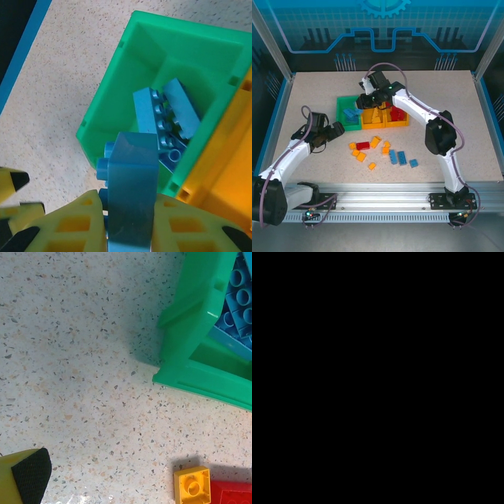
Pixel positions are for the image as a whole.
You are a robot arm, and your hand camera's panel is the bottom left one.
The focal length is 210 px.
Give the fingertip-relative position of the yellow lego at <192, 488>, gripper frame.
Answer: 3.7 cm to the right, then 9.7 cm down, then 5.9 cm forward
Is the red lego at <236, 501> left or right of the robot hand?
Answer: right
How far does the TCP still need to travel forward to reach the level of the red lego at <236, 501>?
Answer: 5.6 cm
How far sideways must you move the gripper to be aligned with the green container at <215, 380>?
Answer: 4.8 cm to the right
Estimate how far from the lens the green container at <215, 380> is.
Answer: 16.3 cm
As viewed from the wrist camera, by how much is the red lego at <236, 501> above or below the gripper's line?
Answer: 11.0 cm down
